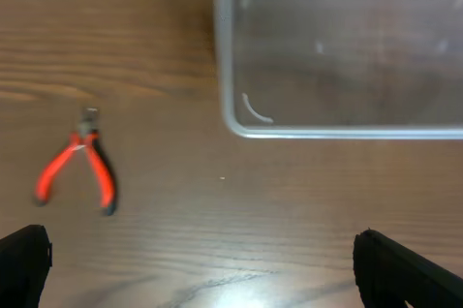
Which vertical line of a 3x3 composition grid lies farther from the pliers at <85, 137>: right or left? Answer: right
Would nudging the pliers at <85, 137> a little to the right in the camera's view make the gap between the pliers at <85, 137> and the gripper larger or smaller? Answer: smaller
